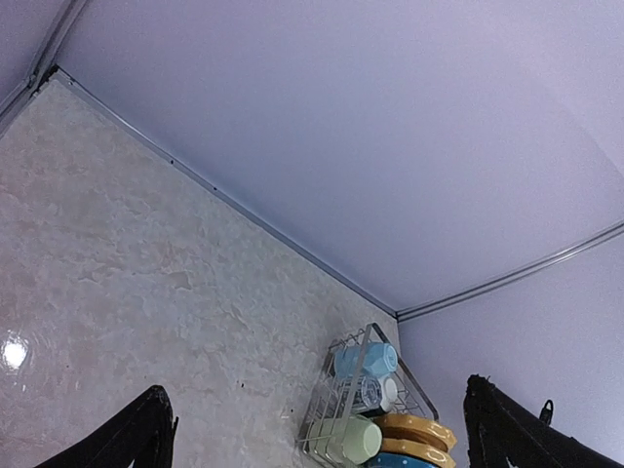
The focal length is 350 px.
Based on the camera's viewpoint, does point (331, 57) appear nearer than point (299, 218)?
Yes

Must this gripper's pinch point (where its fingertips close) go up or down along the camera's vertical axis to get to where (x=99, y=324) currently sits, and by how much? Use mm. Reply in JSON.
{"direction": "down", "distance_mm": 57}

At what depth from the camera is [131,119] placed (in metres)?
0.51

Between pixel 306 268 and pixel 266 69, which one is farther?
pixel 306 268

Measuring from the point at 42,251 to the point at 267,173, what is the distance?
41.2cm

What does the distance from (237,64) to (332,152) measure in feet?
0.74

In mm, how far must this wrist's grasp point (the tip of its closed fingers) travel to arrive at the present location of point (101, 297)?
379

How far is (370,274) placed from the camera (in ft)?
3.08

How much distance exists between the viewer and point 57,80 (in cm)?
39.0

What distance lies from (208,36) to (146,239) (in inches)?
11.83

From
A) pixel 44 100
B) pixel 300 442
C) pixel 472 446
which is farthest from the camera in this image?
pixel 300 442

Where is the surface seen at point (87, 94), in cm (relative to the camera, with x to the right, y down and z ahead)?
(-36.6, -22.8, 44.3)

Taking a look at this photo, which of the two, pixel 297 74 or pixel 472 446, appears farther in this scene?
pixel 297 74

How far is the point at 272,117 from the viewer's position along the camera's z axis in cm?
52.8

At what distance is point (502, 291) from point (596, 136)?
0.59 m

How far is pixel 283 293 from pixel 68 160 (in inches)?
17.92

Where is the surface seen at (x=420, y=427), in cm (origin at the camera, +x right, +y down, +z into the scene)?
(21.3, 38.2, 58.8)

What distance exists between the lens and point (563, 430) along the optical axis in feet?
2.12

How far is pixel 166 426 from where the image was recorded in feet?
0.29

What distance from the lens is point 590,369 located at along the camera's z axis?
678mm

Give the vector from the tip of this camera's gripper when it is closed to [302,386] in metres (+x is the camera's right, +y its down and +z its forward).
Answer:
(-0.021, 0.233, 0.509)

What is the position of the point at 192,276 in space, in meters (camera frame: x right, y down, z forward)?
(-0.185, 0.064, 0.506)

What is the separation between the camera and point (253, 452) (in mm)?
448

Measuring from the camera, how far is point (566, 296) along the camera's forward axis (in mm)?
823

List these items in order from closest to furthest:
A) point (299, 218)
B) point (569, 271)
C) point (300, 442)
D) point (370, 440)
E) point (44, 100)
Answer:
1. point (44, 100)
2. point (370, 440)
3. point (300, 442)
4. point (299, 218)
5. point (569, 271)

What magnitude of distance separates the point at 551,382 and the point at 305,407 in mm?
699

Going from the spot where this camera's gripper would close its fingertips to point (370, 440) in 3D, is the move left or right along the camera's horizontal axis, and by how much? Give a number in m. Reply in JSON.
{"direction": "right", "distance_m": 0.090}
